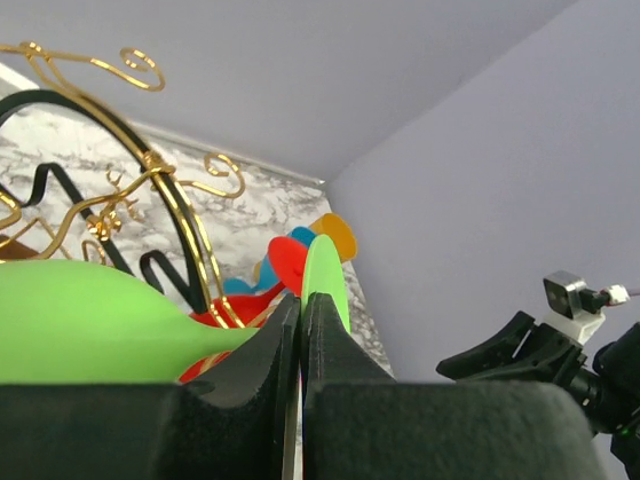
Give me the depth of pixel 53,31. About 570 mm.
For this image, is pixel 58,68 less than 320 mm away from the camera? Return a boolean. False
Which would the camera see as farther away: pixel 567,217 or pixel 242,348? Pixel 567,217.
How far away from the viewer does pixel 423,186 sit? About 987 mm.
